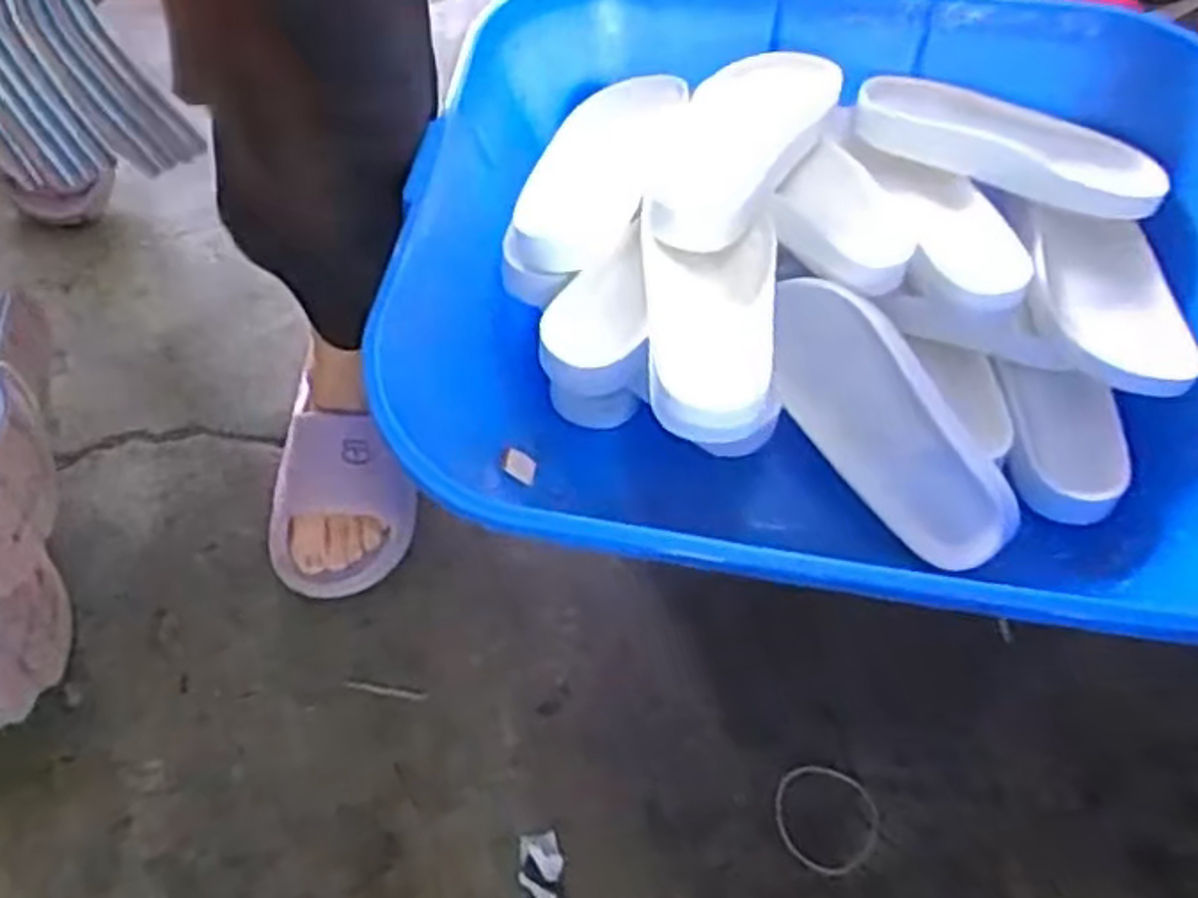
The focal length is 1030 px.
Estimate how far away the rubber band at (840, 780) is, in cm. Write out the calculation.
Edges: (826, 765), (826, 879)
Real size: about 8.7 cm
Size in pixels = 879 - 765 = 114 px
Depth = focal length * real size / size in pixels = 1030 * 8.7 / 114 = 78.6 cm
